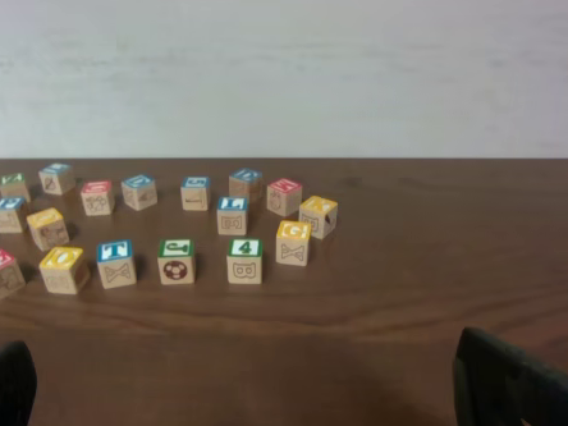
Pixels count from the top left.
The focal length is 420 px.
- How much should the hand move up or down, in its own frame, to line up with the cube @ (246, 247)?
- In the gripper's own frame, the vertical correction needed to align with the cube @ (246, 247) is 104mm down.
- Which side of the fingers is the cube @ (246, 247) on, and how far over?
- Relative to the jaws, the side-to-side position of the cube @ (246, 247) is 8mm to the right.
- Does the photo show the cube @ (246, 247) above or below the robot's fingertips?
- In the photo, the cube @ (246, 247) is above the robot's fingertips.
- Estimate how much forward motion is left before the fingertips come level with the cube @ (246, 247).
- Moving straight along its axis, the tool tip reaches the level of the cube @ (246, 247) after 257mm.
